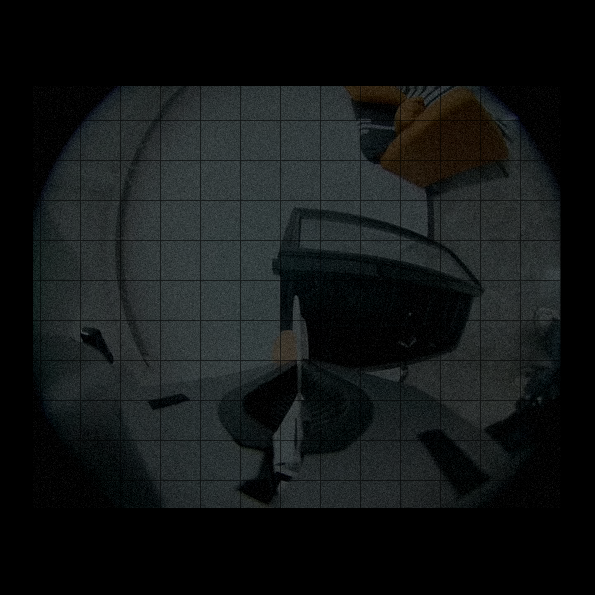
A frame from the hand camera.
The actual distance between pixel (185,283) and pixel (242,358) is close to 65.6 cm.
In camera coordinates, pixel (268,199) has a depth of 55.2 cm.
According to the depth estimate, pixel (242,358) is 81.5 cm from the camera.
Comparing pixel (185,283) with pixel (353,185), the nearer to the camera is pixel (353,185).
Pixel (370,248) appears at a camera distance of 59.9 cm.
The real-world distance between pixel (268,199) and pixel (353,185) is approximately 49.7 cm.
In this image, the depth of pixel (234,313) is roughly 72.0 cm.
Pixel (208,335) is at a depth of 75.2 cm.
